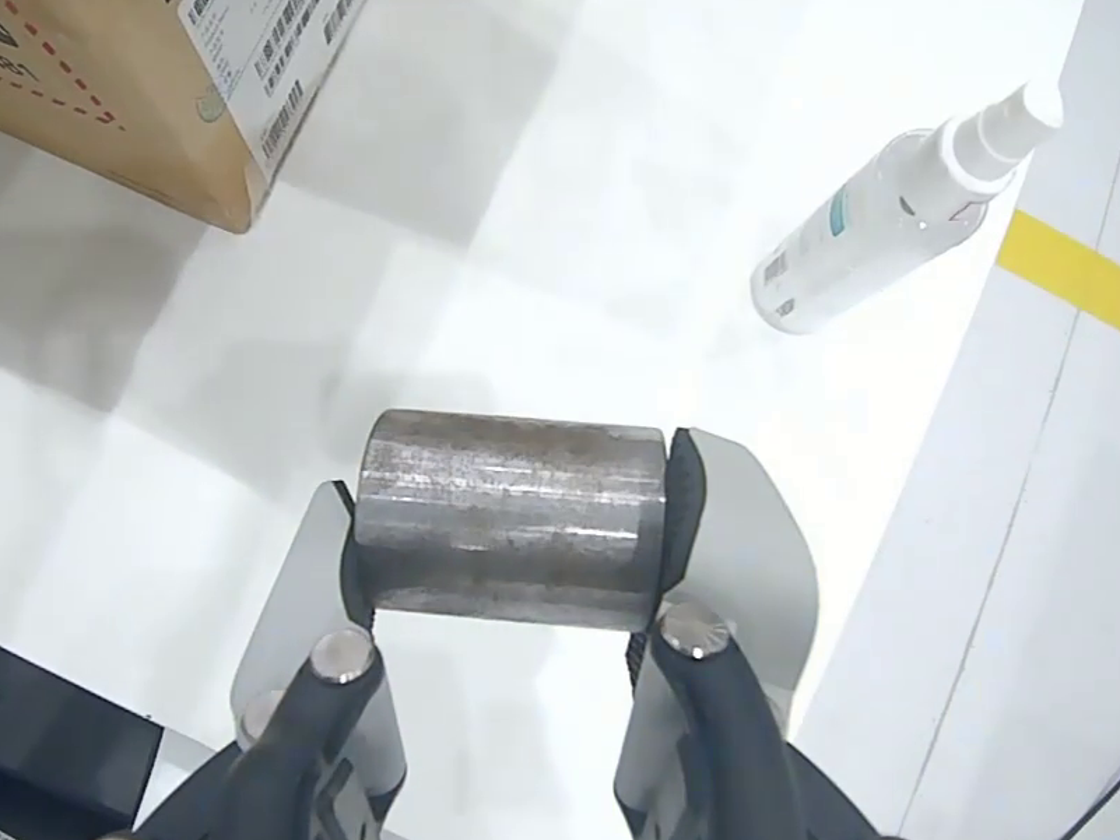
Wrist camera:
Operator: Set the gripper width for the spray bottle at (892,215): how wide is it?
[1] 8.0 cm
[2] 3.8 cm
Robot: [2]
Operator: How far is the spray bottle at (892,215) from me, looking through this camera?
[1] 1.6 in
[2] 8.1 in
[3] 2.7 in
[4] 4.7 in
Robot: [2]
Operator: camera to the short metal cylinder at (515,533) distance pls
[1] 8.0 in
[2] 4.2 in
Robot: [2]
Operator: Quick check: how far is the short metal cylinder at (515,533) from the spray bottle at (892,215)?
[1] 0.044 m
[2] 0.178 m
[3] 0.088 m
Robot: [2]
